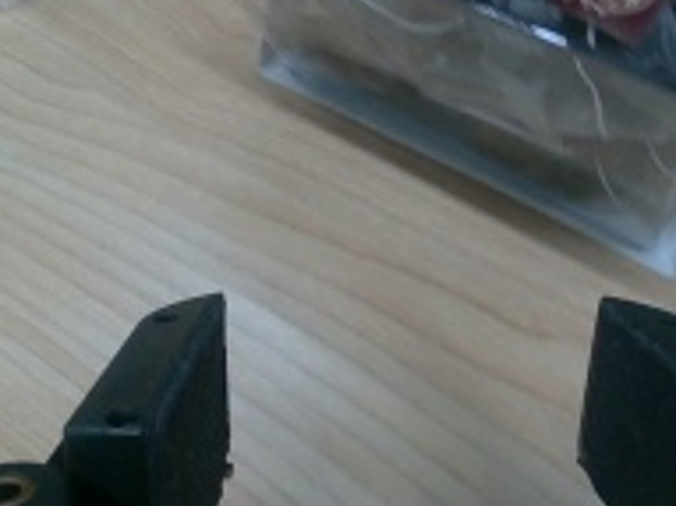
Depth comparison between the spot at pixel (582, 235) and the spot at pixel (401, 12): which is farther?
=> Looks like the spot at pixel (582, 235).
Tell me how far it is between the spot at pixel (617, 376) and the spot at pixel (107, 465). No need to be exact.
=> The distance is about 0.06 meters.
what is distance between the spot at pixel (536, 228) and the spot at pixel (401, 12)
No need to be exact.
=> That's roughly 0.07 meters.
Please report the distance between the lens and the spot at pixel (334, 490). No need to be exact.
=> 0.16 meters from the camera.
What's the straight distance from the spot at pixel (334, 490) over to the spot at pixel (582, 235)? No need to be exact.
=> My estimate is 0.10 meters.
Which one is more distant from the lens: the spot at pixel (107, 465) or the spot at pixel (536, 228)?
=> The farther one is the spot at pixel (536, 228).
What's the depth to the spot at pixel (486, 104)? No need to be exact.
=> 0.18 meters, roughly.
